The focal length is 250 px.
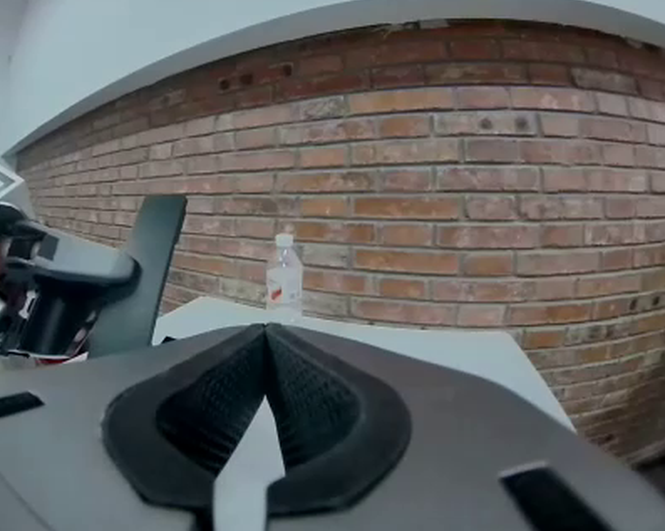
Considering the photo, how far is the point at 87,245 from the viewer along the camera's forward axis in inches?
5.11

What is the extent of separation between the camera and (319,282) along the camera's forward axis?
2.075 feet

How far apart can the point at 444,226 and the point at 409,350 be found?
0.263 metres

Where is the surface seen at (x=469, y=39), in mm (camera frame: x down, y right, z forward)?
(-471, 350, 422)

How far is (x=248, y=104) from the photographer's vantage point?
546 millimetres

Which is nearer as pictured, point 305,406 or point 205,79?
point 305,406

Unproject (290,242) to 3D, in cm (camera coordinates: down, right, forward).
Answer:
(-4.3, -7.7, 47.1)

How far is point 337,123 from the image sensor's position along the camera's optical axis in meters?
0.527

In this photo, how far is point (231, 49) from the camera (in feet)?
1.448

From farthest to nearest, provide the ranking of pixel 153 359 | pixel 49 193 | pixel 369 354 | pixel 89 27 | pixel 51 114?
pixel 49 193
pixel 51 114
pixel 89 27
pixel 369 354
pixel 153 359

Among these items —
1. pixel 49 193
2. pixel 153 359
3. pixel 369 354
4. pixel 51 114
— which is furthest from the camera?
pixel 49 193

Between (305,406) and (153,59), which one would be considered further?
(153,59)

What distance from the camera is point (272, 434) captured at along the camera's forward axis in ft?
1.035

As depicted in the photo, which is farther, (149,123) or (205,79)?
(149,123)

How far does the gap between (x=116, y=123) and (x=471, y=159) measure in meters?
1.185

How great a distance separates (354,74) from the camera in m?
0.488

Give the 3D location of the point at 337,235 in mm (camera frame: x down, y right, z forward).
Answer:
(-69, 13, 595)

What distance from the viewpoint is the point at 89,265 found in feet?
0.421

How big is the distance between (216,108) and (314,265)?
51.6 centimetres

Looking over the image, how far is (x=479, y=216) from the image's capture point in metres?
0.529

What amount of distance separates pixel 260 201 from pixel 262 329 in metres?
0.553

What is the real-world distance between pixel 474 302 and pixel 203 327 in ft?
2.014

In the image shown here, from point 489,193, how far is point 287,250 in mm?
441
